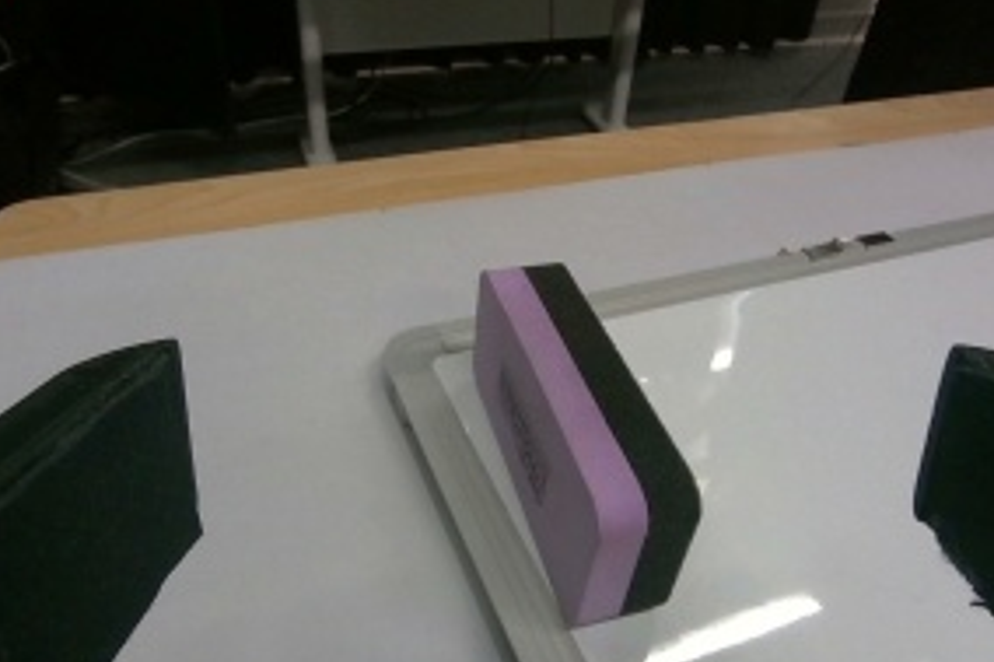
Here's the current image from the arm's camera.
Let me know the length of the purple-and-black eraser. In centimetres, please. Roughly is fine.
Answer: Roughly 11cm.
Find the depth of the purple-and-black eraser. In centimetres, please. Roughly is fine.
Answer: Roughly 19cm.
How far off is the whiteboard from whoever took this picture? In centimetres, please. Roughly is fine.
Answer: Roughly 21cm.
